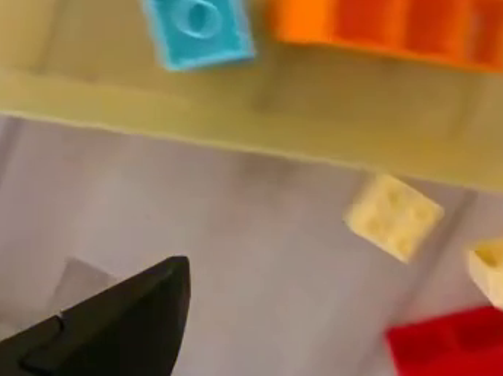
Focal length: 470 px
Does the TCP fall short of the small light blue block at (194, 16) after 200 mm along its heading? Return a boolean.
False
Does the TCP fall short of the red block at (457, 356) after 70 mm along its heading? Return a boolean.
True
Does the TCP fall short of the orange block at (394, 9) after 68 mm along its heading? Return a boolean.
True
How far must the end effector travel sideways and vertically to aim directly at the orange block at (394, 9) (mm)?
20 mm right / 59 mm up
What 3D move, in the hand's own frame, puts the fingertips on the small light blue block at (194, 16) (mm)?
54 mm left / 57 mm up / 92 mm forward
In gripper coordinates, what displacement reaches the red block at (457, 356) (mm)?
59 mm right / 95 mm down / 87 mm forward
